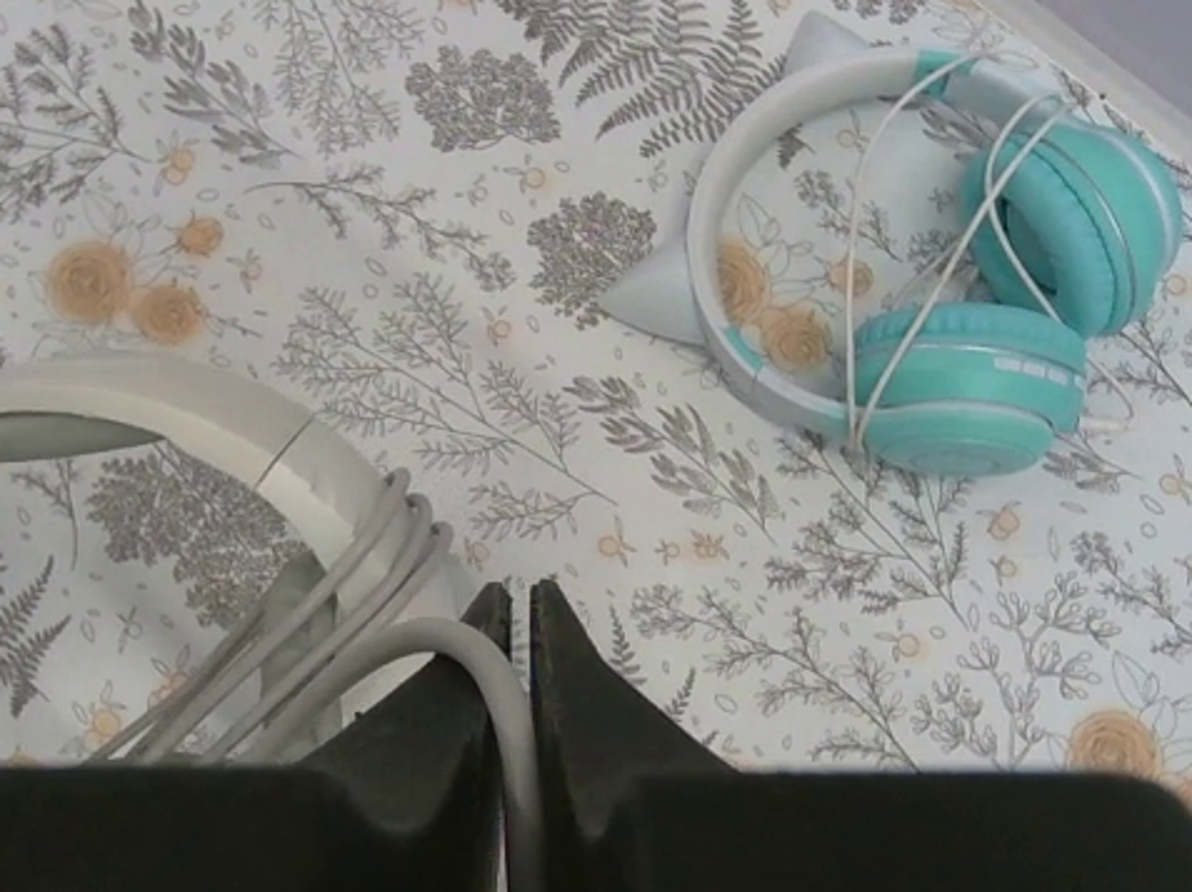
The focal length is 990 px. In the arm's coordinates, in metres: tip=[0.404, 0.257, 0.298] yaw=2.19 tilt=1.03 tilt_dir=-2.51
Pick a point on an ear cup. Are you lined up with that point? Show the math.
Ear cup: pixel (1090, 181)
Where the gripper would land if lowered straight down: (545, 619)
Error right in the picture ≈ 0.204 m
Error up in the picture ≈ 0.159 m
Picture right, in the arm's axes = (cos(yaw), sin(yaw)) = (cos(2.19), sin(2.19)) = (-0.580, 0.814)
Picture up, in the arm's axes = (-sin(yaw), cos(yaw)) = (-0.814, -0.580)
Move = error right × picture right + error up × picture up = 0.204 × (-0.580, 0.814) + 0.159 × (-0.814, -0.580) = (-0.248, 0.074) m
New position = tip + move = (0.404, 0.257) + (-0.248, 0.074) = (0.156, 0.331) m
Length of the move = √((-0.248)² + 0.074²) = 0.259 m
Lined up (within 0.02 m)? 0.259 ≥ 0.02, so no
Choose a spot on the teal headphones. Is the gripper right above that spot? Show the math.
Teal headphones: pixel (968, 388)
Where the gripper would land if lowered straight down: (545, 619)
Error right in the picture ≈ 0.155 m
Error up in the picture ≈ 0.082 m
Picture right, in the arm's axes = (cos(yaw), sin(yaw)) = (cos(2.19), sin(2.19)) = (-0.580, 0.814)
Picture up, in the arm's axes = (-sin(yaw), cos(yaw)) = (-0.814, -0.580)
Move = error right × picture right + error up × picture up = 0.155 × (-0.580, 0.814) + 0.082 × (-0.814, -0.580) = (-0.157, 0.079) m
New position = tip + move = (0.404, 0.257) + (-0.157, 0.079) = (0.247, 0.336) m
Length of the move = √((-0.157)² + 0.079²) = 0.176 m
Lined up (within 0.02 m)? 0.176 ≥ 0.02, so no
